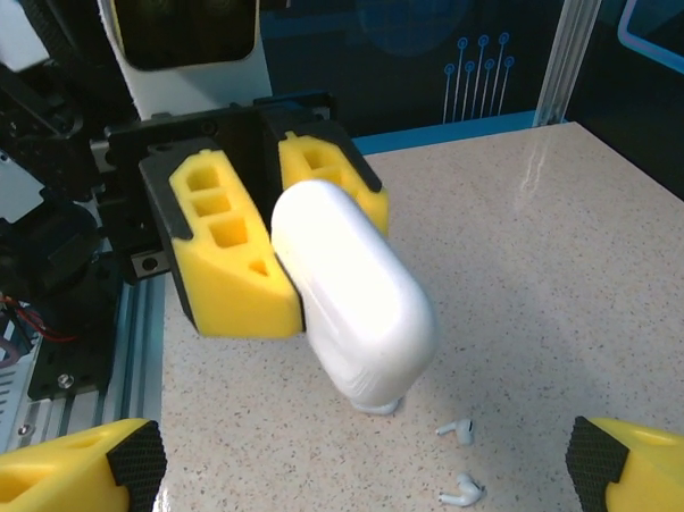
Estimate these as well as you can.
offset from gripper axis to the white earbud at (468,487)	right by 8 cm / down by 23 cm
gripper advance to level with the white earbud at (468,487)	17 cm
